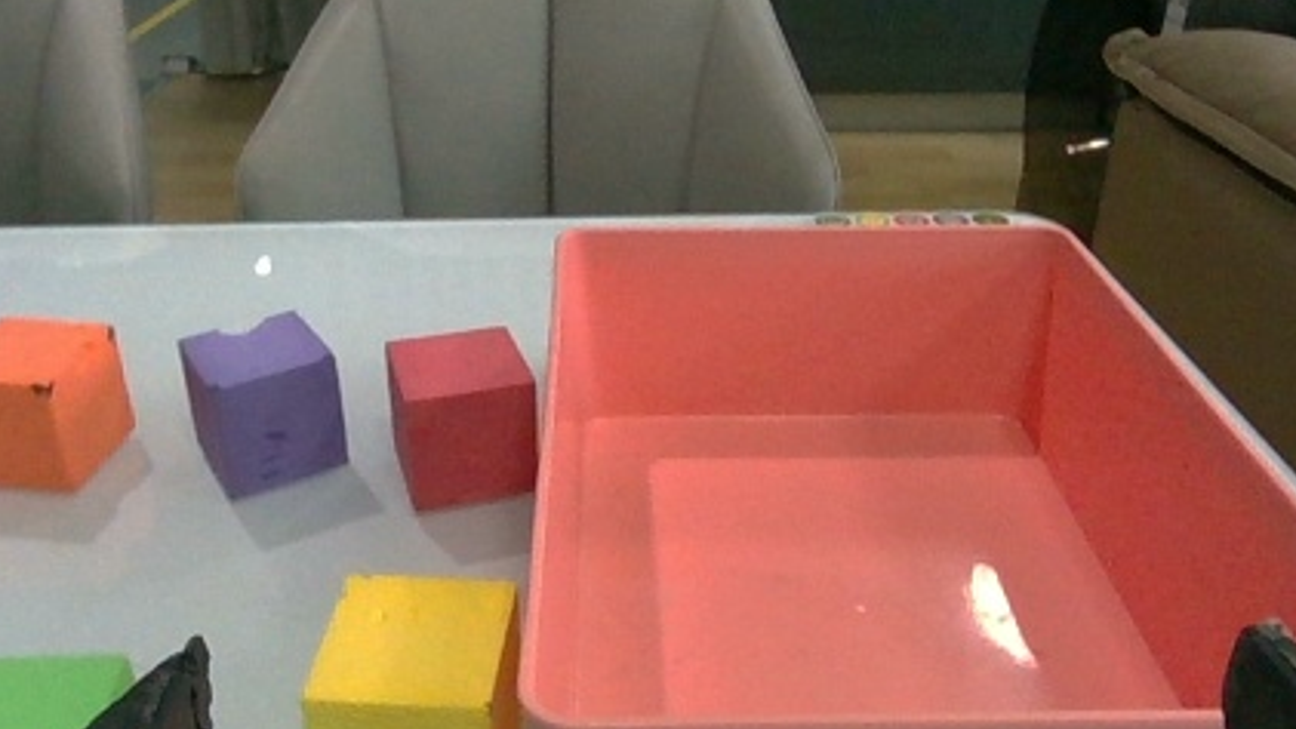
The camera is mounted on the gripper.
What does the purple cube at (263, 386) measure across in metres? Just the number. 0.067
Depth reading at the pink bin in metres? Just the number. 0.538
